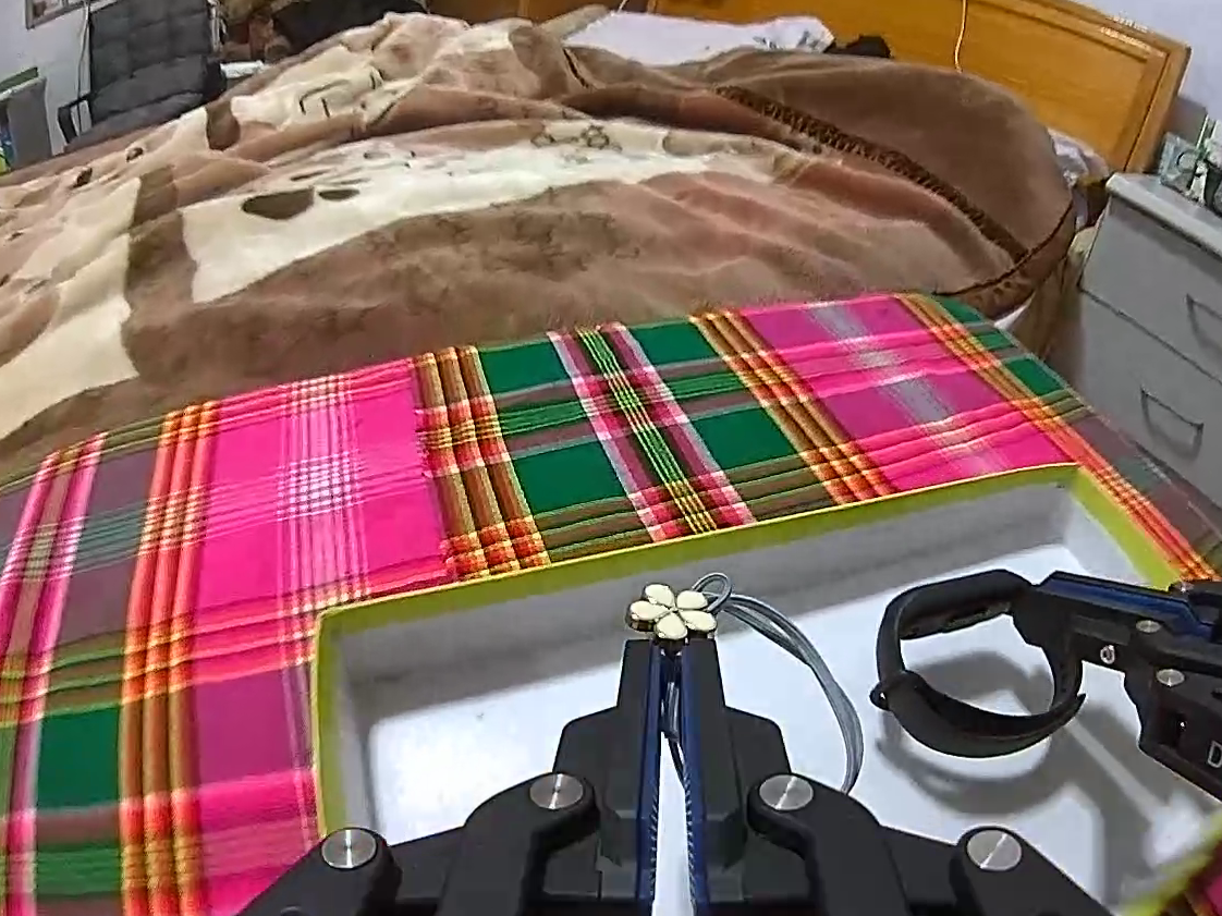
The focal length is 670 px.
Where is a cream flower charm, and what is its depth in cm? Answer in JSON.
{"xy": [668, 615], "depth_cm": 12.6}
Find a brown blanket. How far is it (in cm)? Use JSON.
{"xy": [425, 183], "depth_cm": 60.1}
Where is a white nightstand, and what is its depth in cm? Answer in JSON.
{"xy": [1187, 334], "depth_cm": 64.7}
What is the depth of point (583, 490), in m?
0.247
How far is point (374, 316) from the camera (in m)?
0.427
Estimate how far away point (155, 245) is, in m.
0.473
